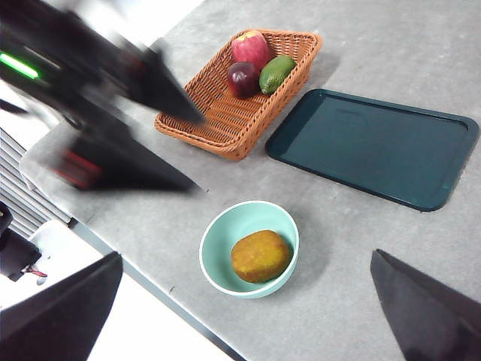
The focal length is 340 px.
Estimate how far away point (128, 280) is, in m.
0.479
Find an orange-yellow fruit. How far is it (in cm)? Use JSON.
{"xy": [261, 256], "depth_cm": 38.9}
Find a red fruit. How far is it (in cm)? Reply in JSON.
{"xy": [252, 47], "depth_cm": 61.5}
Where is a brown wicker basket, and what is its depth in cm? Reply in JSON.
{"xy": [226, 123], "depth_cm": 60.1}
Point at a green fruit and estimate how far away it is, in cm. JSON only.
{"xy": [276, 73], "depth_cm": 57.0}
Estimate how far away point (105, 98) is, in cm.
21.1
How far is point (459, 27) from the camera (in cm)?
59.1
